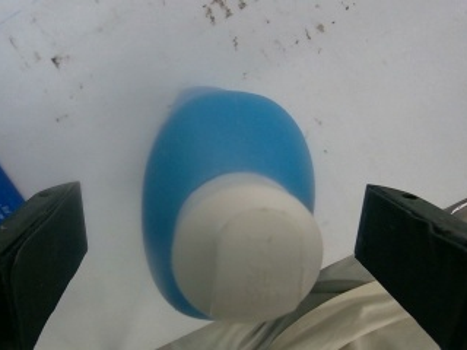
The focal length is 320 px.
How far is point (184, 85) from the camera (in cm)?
23.9
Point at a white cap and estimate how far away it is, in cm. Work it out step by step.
Pixel: (247, 242)
Endpoints: (172, 247), (321, 247)
Size in the image = 321 − 172 = 149 px
True size ≈ 3.1 cm
Depth = focal length × true size / size in the image = 320 × 3.1 / 149 = 6.7 cm
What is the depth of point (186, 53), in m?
0.233
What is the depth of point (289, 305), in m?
0.067
